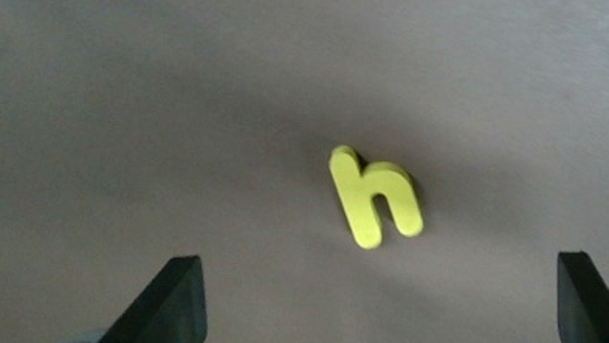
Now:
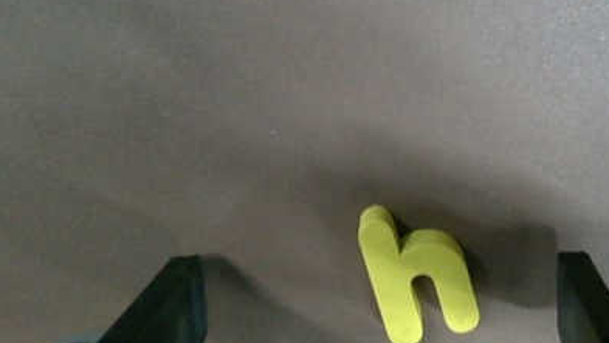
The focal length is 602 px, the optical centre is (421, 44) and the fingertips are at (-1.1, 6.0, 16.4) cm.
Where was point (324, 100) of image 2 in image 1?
[301, 68]
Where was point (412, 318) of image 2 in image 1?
[373, 227]
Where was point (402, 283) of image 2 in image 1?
[363, 200]
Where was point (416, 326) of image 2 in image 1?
[375, 232]
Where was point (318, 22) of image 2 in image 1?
[294, 11]
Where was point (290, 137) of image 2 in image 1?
[275, 95]
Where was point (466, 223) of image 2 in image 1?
[412, 154]
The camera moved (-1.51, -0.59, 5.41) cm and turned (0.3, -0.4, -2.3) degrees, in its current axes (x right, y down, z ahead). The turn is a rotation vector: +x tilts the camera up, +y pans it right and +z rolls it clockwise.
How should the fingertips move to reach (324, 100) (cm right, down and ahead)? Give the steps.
Same point in image 1: (301, 68)
Lens distortion: small
Without the rotation = (301, 68) rotated by (-0.3, 0.4, 2.3) degrees = (304, 66)
Shift in y = 66 - 100 = -34 px
Pixels from centre = 66 - 44 = 22 px
Depth = (focal length × move down - pixels from centre × move ahead) / shift = (602 × (-0.59) - 22 × 5.41) / (-34) = (-355.18 - 119.02) / (-34) = -474.2 / (-34) = 13.9 cm
Right of the camera = (x - centre x) × depth / focal length = (324 - 421) × 13.9 / 602 = -2.2 cm
Down from the camera = (y - centre y) × depth / focal length = (100 - 44) × 13.9 / 602 = 1.3 cm
From the fingertips = (right, down, depth) - fingertips = (-2.2, 1.3, 13.9) - (-1.1, 6.0, 16.4) = (-1.1, -4.7, -2.5) cm
Would closing now pinch that exact spot? no
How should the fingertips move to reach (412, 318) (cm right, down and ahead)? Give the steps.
Same point in image 1: (373, 227)
Lens distortion: small
Without the rotation = (373, 227) rotated by (-0.3, 0.4, 2.3) degrees = (370, 228)
Shift in y = 228 - 318 = -90 px
Pixels from centre = 228 - 44 = 184 px
Depth = (focal length × move down - pixels from centre × move ahead) / shift = (602 × (-0.59) - 184 × 5.41) / (-90) = (-355.18 - 995.44) / (-90) = -1350.62 / (-90) = 15.0 cm
Right of the camera = (x - centre x) × depth / focal length = (412 - 421) × 15.0 / 602 = -0.2 cm
Down from the camera = (y - centre y) × depth / focal length = (318 - 44) × 15.0 / 602 = 6.8 cm
From the fingertips = (right, down, depth) - fingertips = (-0.2, 6.8, 15.0) - (-1.1, 6.0, 16.4) = (0.9, 0.8, -1.4) cm
Would closing now pinch that exact spot? yes
